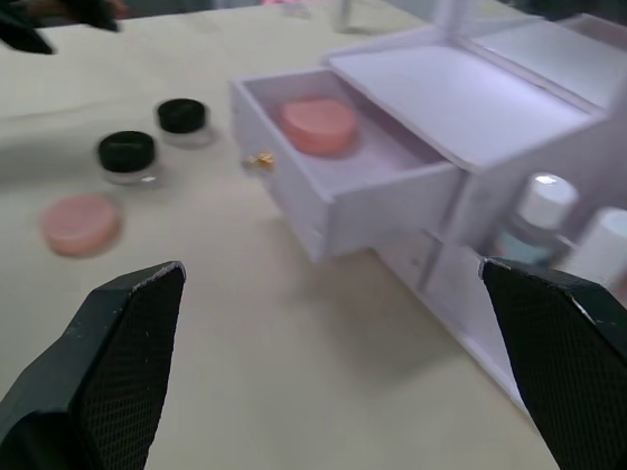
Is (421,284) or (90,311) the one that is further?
(421,284)

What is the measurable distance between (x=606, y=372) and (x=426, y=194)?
0.194 m

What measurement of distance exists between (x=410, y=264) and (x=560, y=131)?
121mm

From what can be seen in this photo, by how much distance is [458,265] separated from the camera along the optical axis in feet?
0.916

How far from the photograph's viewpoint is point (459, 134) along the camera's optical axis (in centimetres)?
26.1

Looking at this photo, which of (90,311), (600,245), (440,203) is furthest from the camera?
(440,203)

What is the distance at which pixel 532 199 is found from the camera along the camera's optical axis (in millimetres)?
244

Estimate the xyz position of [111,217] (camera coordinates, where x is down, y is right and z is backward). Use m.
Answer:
(-0.014, -0.159, -0.342)

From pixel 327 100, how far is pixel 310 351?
0.184 meters

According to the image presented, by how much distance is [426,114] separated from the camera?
0.276 m

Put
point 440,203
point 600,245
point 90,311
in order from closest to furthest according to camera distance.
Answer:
point 90,311
point 600,245
point 440,203

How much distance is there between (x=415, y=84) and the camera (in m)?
0.310

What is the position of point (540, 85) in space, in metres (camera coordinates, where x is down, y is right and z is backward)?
(-0.109, 0.165, -0.326)

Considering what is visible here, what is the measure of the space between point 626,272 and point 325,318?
172mm

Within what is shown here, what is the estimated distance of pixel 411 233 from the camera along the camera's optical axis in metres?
0.270

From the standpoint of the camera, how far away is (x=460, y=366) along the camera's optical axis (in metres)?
0.289

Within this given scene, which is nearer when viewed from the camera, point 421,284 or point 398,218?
point 398,218

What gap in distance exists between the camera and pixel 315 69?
0.327 m

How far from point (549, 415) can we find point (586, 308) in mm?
21

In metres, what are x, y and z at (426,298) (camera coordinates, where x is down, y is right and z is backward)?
(0.044, 0.078, -0.311)

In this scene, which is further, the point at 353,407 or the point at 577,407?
the point at 353,407

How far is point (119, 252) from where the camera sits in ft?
1.078

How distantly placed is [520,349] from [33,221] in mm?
368
